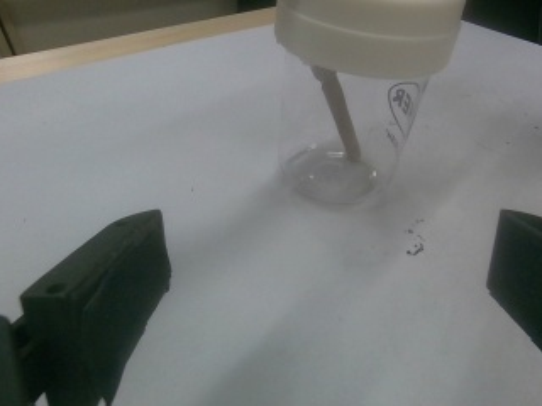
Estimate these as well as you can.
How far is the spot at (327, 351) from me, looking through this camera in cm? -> about 15.1 cm
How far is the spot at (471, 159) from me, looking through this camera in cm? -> about 25.6 cm
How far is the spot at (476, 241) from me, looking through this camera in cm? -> about 20.0 cm
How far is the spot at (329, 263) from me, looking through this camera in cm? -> about 18.4 cm
